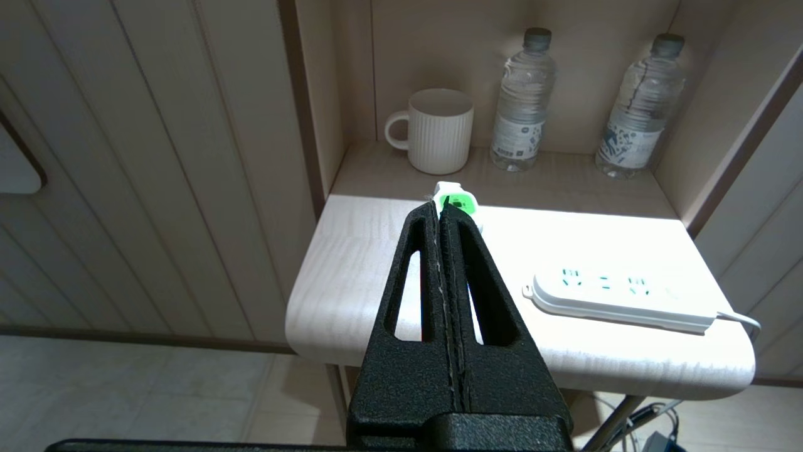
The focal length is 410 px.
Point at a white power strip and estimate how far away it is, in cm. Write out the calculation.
Position in the image: (623, 295)
Edge pixels: (533, 283), (710, 307)
Size in the image = sqrt((710 - 533)^2 + (307 - 283)^2) = 179 px
Physical size: about 16.7 cm
Distance from the camera = focal length * physical size / size in the image = 410 * 16.7 / 179 = 38.3 cm
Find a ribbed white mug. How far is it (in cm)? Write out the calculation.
Position in the image: (439, 115)
Edge pixels: (385, 124), (470, 135)
Size in the image = sqrt((470 - 385)^2 + (135 - 124)^2) = 86 px
Physical size: about 12.0 cm
Distance from the camera = focal length * physical size / size in the image = 410 * 12.0 / 86 = 57.2 cm
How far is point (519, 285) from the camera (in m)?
0.447
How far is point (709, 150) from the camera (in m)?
0.481
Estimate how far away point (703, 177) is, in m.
0.487
